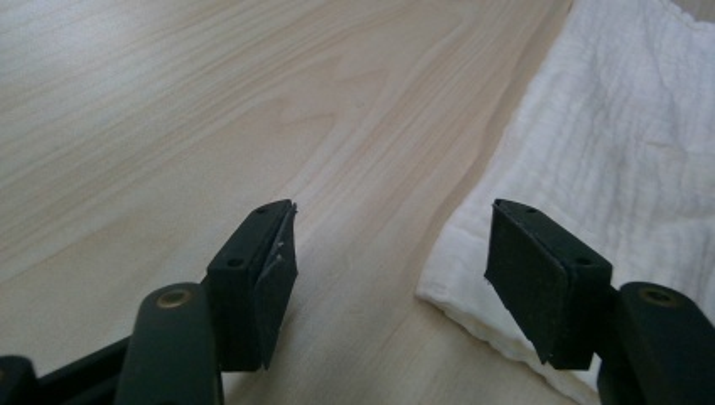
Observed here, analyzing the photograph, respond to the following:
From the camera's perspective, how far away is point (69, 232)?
0.116 metres

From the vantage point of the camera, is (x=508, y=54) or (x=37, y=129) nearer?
(x=37, y=129)

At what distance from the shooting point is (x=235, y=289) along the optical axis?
0.216 feet

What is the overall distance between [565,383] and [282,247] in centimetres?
10.7

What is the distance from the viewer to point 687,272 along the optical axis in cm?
15.6

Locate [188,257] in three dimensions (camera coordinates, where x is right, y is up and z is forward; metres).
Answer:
(-0.056, -0.018, 0.120)

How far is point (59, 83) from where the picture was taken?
0.141 meters

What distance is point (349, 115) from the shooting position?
162 mm

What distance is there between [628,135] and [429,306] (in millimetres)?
149

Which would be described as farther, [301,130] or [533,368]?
[301,130]

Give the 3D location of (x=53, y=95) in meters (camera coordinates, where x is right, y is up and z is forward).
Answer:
(-0.116, 0.041, 0.138)

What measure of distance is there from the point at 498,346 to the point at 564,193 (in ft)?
0.232

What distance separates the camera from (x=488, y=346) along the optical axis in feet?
0.415

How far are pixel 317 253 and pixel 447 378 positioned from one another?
60 millimetres

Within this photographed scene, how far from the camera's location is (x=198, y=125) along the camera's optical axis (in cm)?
14.5

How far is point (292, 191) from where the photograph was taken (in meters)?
0.139

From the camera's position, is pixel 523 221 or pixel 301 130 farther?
pixel 301 130

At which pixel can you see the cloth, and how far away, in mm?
(626,142), 187 mm
